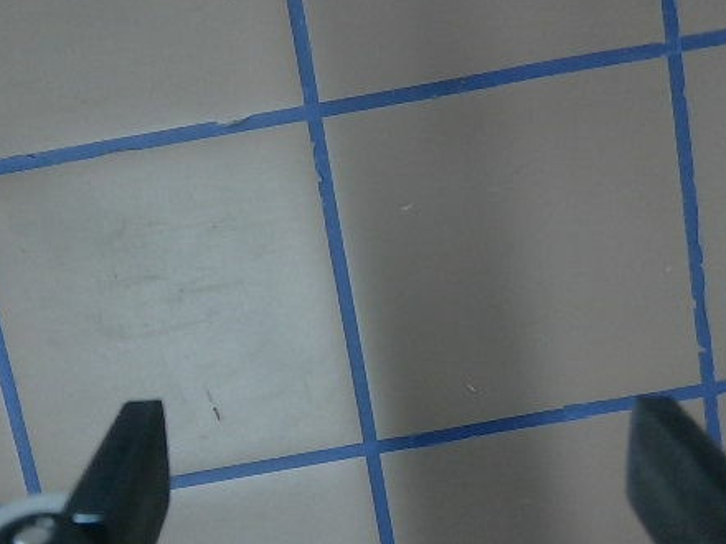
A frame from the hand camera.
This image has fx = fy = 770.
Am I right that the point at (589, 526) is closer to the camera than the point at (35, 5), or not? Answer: No.
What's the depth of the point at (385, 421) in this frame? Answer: 21.5 in.
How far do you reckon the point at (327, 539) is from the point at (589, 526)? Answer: 7.4 in.
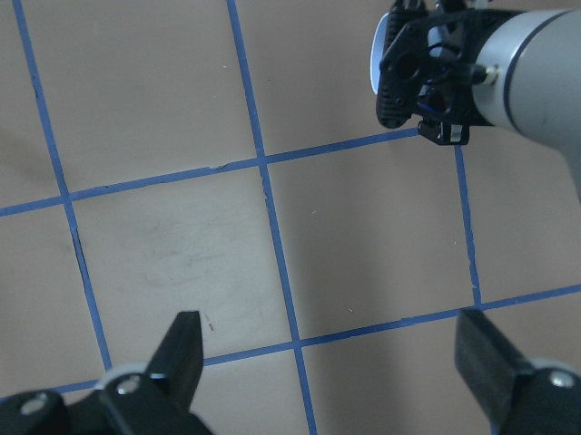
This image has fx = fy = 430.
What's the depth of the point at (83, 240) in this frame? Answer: 20.2 in.
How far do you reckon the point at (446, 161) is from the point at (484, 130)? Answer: 2.4 in.
